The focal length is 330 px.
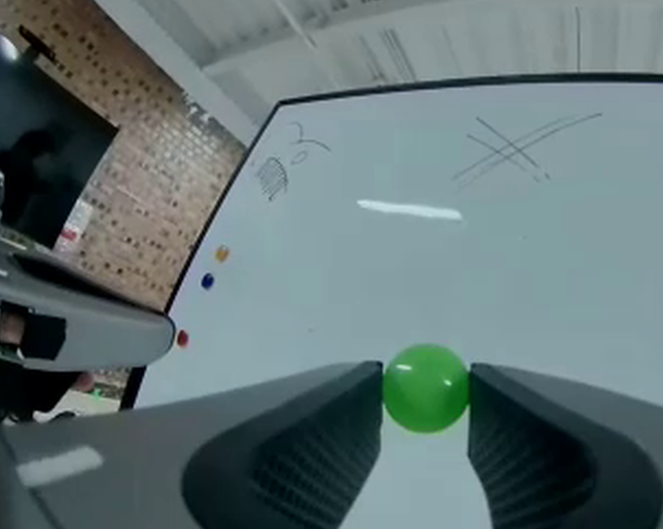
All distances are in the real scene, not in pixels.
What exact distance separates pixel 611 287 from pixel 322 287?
14.41 inches

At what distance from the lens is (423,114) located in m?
0.486

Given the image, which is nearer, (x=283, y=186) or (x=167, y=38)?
(x=283, y=186)

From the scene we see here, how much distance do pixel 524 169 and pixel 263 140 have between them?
572 mm

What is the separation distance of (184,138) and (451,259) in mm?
2336

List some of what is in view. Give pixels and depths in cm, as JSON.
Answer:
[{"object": "small round green magnet", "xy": [429, 392], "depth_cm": 11.0}]

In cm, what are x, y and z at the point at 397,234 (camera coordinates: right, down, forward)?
(8.7, -3.9, 44.0)

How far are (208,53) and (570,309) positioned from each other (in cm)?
222.5

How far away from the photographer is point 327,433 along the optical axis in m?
0.092

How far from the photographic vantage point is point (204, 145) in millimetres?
2321

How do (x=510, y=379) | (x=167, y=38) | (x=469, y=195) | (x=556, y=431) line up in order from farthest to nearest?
(x=167, y=38) → (x=469, y=195) → (x=510, y=379) → (x=556, y=431)

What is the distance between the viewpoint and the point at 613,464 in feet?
0.141

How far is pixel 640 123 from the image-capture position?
27.1 cm

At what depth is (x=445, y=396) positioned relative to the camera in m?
0.109

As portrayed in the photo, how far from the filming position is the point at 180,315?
675 mm

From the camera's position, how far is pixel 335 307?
1.512 feet

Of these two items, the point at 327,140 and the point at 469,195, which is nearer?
the point at 469,195

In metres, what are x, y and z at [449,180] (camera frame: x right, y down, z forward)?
(0.158, -0.113, 0.419)
